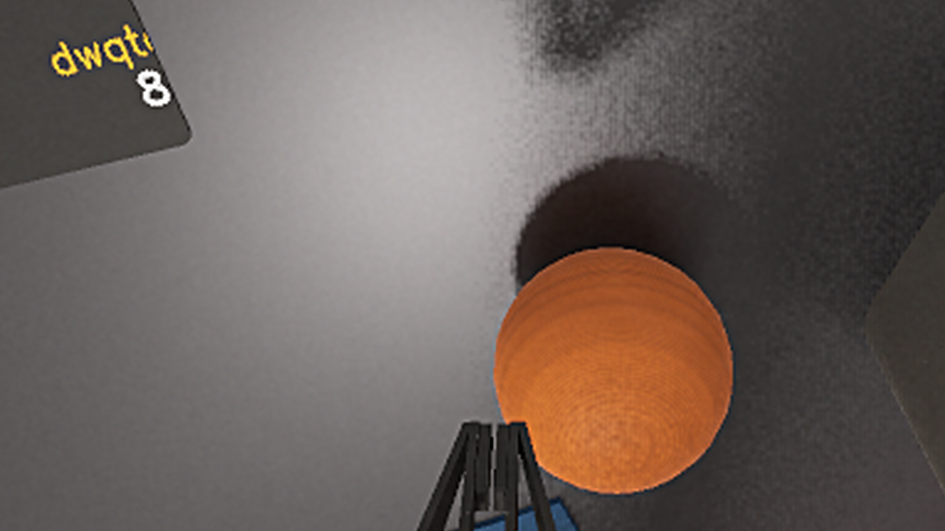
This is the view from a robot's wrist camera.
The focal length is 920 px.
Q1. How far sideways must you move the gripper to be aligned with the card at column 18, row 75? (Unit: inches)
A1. Approximately 4.7 inches left.

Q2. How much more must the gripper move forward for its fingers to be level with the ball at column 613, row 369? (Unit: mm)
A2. The ball at column 613, row 369 is 32 millimeters ahead.

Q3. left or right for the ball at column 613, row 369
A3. I'm going with right.

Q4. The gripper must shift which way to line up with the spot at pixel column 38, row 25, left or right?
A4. Going by the photo, left.

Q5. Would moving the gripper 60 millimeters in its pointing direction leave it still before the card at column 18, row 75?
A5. Yes

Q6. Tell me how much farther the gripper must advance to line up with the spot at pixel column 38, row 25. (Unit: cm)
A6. It's 8.2 centimeters.

